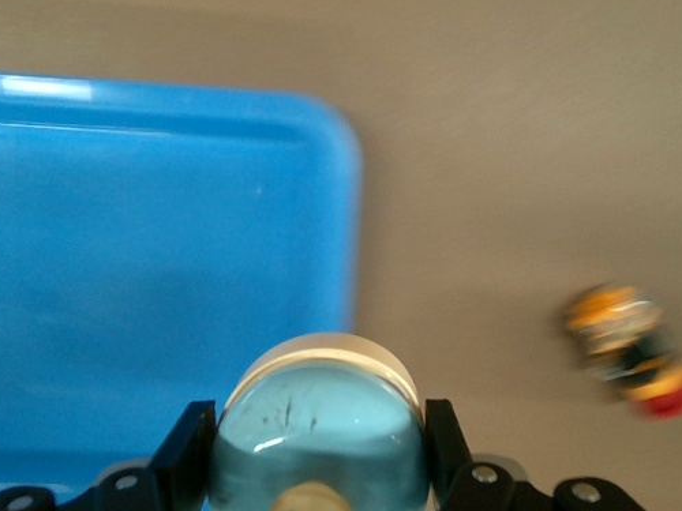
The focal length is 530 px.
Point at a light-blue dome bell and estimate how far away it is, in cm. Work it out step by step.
Position in the image: (315, 405)
Edges: (214, 444), (424, 444)
Size in the image = 424 - 214 = 210 px
Actual size ≈ 5.3 cm
Depth = focal length × actual size / size in the image = 530 × 5.3 / 210 = 13.4 cm
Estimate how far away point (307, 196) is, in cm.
28.9
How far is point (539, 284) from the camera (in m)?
0.31
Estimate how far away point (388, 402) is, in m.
0.14
